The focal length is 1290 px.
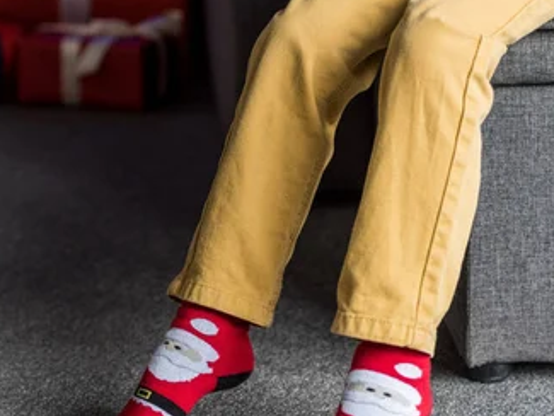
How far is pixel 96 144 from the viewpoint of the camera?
2149 millimetres

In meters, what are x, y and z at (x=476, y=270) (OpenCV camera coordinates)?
(0.18, 0.06, 1.17)

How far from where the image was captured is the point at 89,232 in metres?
1.68

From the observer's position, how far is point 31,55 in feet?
7.88

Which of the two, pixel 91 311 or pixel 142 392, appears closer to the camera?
pixel 142 392

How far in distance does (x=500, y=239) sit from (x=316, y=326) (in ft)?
0.85

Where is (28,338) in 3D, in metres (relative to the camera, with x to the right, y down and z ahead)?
(-0.26, 0.13, 1.32)

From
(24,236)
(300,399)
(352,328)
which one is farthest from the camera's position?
(24,236)

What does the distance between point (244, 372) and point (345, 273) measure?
17 centimetres

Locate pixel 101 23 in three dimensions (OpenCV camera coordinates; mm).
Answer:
(-346, -364, 2542)

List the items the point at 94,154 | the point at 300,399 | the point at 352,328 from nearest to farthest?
the point at 352,328 < the point at 300,399 < the point at 94,154

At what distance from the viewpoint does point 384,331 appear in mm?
988

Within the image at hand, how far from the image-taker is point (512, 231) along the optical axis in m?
1.16

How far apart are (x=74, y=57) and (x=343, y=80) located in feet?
4.42

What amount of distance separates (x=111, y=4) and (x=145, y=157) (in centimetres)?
64

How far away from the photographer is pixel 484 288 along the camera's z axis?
3.85 ft

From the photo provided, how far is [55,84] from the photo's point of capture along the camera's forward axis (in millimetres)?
2416

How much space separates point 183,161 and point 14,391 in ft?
2.89

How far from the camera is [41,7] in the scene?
2.61 metres

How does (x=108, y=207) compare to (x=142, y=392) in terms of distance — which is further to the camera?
(x=108, y=207)

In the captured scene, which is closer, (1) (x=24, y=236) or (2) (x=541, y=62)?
(2) (x=541, y=62)

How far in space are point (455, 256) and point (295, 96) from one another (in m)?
0.20

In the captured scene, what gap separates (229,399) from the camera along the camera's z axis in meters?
1.16
